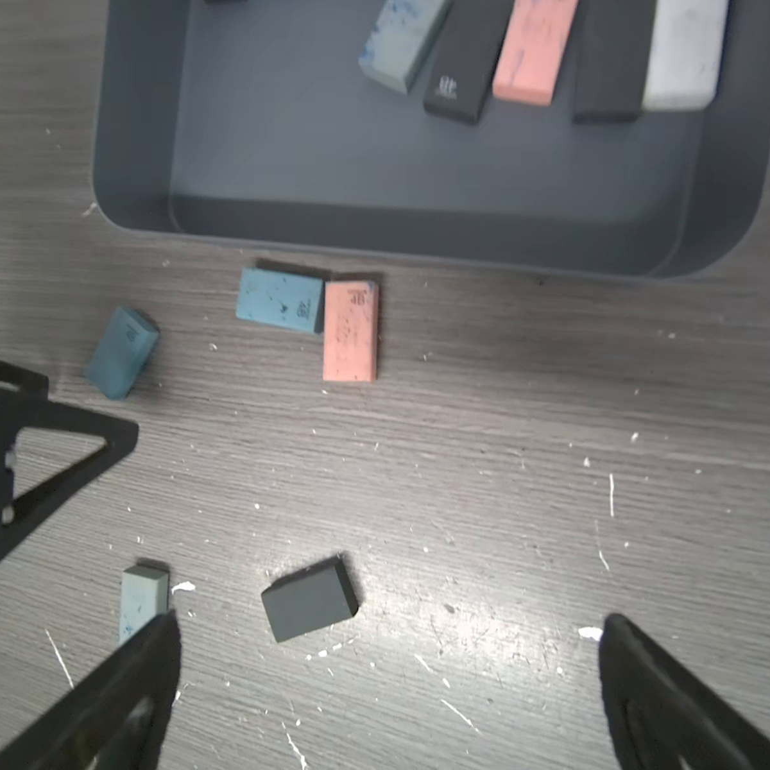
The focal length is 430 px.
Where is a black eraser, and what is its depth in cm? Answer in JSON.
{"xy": [308, 604], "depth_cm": 20.9}
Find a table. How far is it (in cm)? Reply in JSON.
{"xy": [536, 432], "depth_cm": 19.1}
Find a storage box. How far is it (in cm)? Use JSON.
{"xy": [402, 228], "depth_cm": 20.3}
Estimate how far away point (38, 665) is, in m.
0.27
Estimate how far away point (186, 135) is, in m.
0.23
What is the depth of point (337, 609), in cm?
20.7
